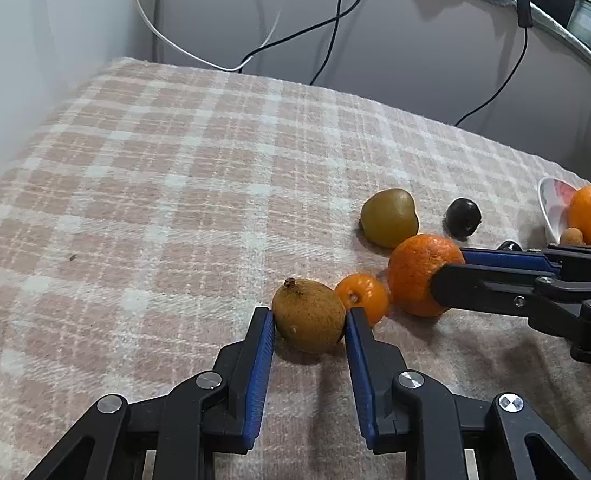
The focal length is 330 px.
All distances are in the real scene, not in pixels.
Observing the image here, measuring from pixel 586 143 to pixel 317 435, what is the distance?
30.80 inches

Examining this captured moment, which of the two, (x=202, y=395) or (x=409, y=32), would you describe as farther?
(x=409, y=32)

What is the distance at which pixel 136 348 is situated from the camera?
11.4 cm

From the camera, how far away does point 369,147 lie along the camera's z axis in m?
0.242

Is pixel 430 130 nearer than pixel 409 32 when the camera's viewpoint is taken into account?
Yes

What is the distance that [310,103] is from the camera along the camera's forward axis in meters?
0.267

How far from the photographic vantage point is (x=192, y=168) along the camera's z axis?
18.6 cm

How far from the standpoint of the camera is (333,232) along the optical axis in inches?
7.11

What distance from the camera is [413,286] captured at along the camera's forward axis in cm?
13.9

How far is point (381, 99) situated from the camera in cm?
46.7

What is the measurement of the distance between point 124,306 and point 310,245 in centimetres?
9.5

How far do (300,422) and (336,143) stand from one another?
0.188m

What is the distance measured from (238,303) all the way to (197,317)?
0.018 meters

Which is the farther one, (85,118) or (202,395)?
(85,118)

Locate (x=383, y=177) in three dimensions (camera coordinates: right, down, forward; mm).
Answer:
(61, -43, 222)

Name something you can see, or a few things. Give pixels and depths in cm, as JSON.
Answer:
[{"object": "brown fruit", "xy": [309, 315], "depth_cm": 11.6}, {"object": "small orange", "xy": [363, 296], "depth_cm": 13.2}, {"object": "checked cloth", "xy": [99, 208], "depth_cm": 15.2}]

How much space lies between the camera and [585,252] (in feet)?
0.416

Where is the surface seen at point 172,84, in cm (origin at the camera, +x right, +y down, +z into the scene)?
(-10.4, -12.9, 24.4)
